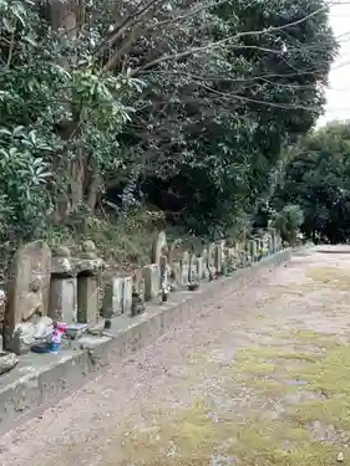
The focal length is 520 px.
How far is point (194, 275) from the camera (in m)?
6.840
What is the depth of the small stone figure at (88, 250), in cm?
430.1
